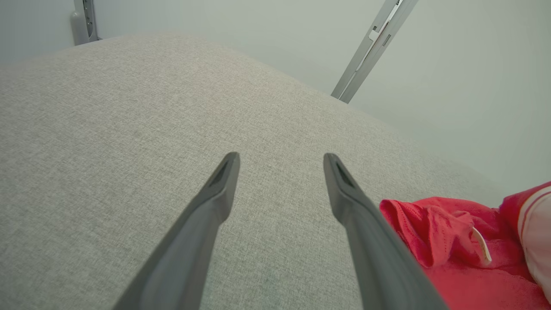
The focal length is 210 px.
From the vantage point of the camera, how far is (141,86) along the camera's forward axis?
0.252 metres

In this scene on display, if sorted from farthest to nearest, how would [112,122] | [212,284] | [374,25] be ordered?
[374,25] > [112,122] > [212,284]

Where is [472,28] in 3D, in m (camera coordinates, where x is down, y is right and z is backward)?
(-0.342, 0.566, -0.564)

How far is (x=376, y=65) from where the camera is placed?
68.4 cm

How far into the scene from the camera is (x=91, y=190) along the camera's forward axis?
15.7cm

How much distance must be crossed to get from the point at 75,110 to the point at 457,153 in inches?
42.34

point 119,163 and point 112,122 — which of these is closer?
point 119,163

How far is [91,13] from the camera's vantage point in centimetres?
77.1

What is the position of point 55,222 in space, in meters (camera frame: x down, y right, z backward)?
(0.052, -0.153, -0.138)

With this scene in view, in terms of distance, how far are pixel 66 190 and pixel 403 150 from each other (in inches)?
17.16

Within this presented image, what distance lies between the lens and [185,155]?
0.204 meters

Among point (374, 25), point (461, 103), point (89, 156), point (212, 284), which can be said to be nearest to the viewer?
point (212, 284)

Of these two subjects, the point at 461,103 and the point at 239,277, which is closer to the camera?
the point at 239,277

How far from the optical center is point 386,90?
2.362 ft

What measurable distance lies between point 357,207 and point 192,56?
367 mm

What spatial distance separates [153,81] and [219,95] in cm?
8.5

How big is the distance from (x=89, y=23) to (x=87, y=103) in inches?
35.55

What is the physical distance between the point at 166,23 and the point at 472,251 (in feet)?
3.286

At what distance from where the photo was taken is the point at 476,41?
22.77 inches

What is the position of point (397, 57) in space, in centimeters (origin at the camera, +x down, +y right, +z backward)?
(-29.0, 39.0, -65.6)

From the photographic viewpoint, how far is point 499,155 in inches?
29.48

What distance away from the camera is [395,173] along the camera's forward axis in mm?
296

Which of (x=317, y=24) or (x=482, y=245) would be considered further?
(x=317, y=24)
